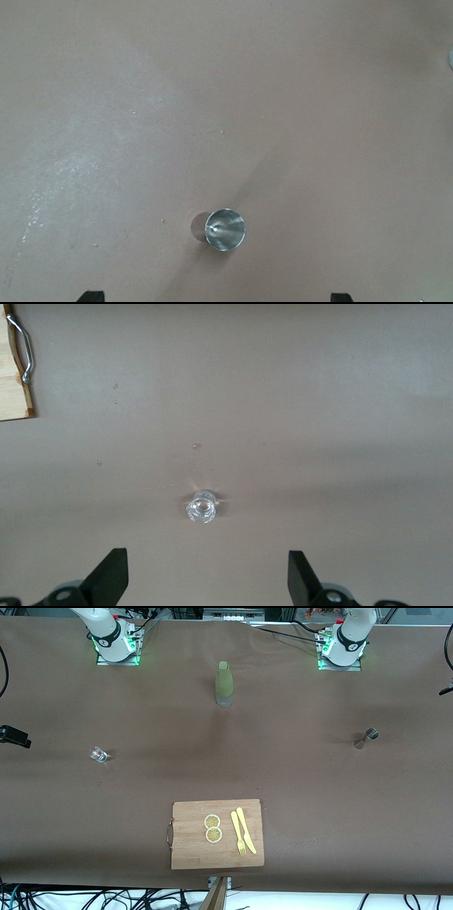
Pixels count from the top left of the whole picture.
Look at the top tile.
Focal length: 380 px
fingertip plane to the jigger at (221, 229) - 284 mm
